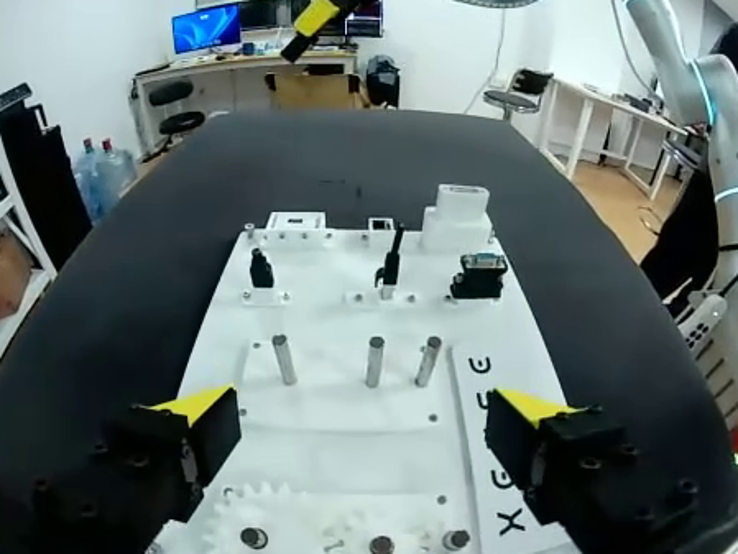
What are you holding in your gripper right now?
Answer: I'm not holding anything; my gripper fingers are open and apart.
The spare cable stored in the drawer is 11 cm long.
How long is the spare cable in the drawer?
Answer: The spare cable in the drawer is 11 cm long.
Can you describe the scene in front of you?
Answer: A white board fitted with connectors, upright metal pegs and white gears sits on a dark table, with my two black and yellow gripper fingers on either side. Behind the table is a room with white walls, a desk with monitors, stools and some large water bottles. Part of a white robot arm is visible on the right.
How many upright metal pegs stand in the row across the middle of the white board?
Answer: There are three upright metal pegs in that row.
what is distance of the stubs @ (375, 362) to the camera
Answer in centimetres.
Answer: Relative to the camera, the stubs @ (375, 362) sits at a depth of 18.4 cm.
